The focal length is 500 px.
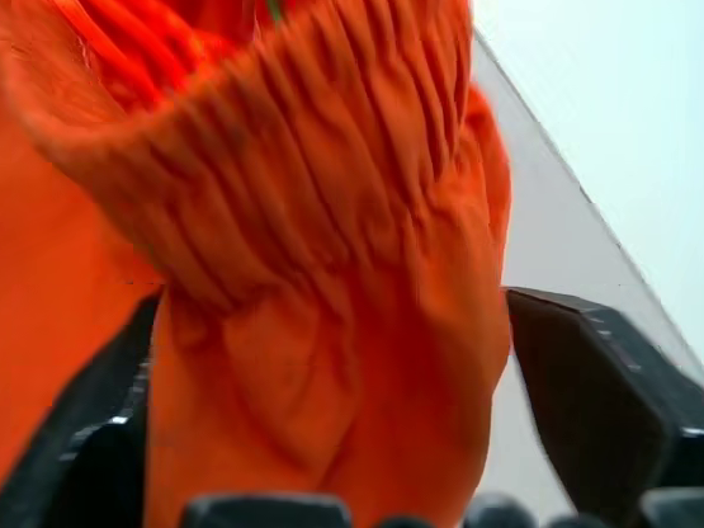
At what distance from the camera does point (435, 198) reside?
76mm

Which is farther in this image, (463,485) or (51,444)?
(463,485)

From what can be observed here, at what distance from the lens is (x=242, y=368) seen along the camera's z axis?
7.2 centimetres

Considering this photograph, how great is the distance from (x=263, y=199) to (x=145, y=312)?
2.5cm

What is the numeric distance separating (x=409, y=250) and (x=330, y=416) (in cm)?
3.0

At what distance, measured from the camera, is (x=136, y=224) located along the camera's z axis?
0.066 metres

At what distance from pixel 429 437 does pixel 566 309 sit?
31 mm

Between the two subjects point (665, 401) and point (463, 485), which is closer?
point (665, 401)

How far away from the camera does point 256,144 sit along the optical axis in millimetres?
63

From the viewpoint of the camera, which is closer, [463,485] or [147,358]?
[147,358]

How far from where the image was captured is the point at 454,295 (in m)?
0.077

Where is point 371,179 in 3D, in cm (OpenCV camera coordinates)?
(0.3, -1.1, 6.8)

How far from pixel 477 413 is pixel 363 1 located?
6.4 centimetres

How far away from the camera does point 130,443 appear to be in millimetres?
62

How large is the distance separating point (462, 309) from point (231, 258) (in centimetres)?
3.5

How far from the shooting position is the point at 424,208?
0.075 meters

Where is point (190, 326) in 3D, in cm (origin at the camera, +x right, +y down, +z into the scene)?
(-2.3, 0.9, 7.2)

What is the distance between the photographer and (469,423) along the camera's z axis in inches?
3.32

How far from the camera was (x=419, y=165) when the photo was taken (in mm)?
73

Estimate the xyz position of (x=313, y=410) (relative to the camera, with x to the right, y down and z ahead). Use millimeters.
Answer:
(-6, 23, 79)
